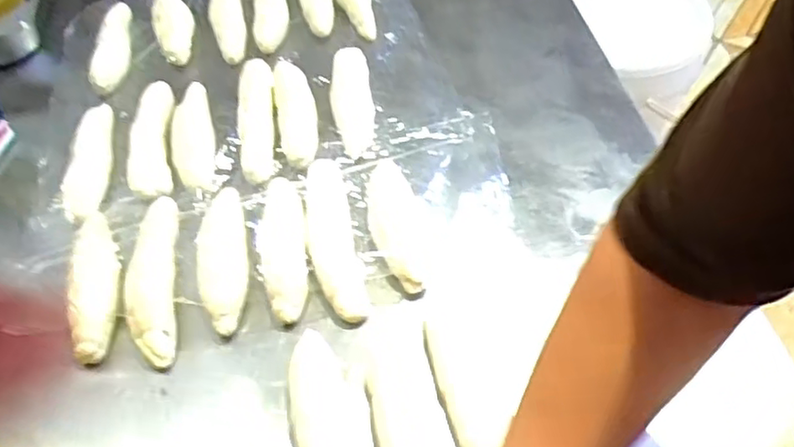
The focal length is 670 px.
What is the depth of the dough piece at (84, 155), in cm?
66.7
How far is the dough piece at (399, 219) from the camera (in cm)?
58.4
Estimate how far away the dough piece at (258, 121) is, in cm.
68.6
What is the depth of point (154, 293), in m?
0.560
